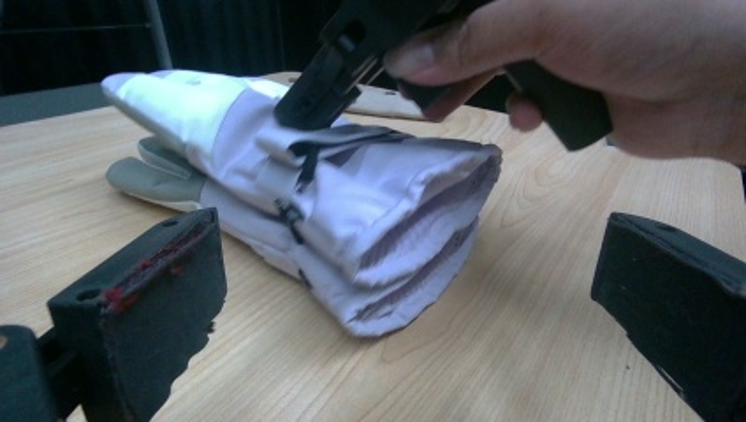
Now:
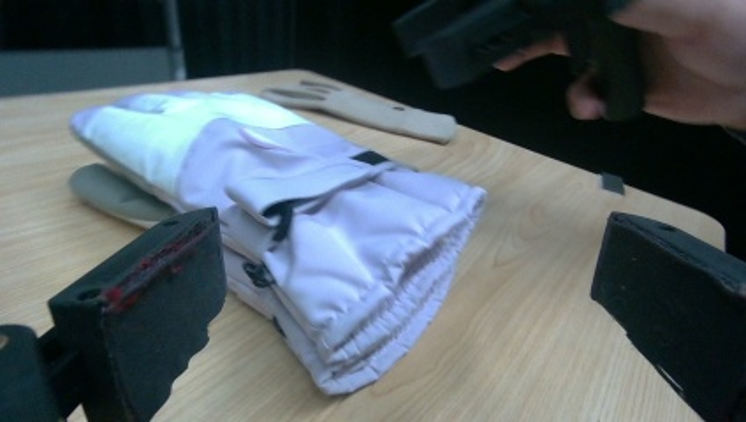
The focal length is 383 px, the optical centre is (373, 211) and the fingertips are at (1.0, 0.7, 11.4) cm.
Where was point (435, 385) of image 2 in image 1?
[452, 343]
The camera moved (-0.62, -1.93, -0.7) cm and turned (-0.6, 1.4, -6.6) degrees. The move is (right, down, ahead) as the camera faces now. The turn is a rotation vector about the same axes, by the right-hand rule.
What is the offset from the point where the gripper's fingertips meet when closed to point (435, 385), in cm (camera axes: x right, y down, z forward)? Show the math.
Match in image 1: (452, 343)
Lens distortion: small
Corrected for the turn = (452, 343) rotated by (0.6, -1.4, 6.6) degrees = (427, 346)
Shift in y = 346 - 385 = -39 px
Pixels from centre = 346 - 211 = 135 px
Depth = (focal length * move down - pixels from centre * move ahead) / shift = (383 * (-1.93) - 135 * (-0.7)) / (-39) = (-739.19 - (-94.5)) / (-39) = -644.69 / (-39) = 16.5 cm
Right of the camera = (x - centre x) * depth / focal length = (435 - 373) * 16.5 / 383 = 2.7 cm
Down from the camera = (y - centre y) * depth / focal length = (385 - 211) * 16.5 / 383 = 7.5 cm
From the fingertips = (right, down, depth) - fingertips = (2.7, 7.5, 16.5) - (1.0, 0.7, 11.4) = (1.7, 6.8, 5.1) cm
Would the fingertips close on that exact spot? no
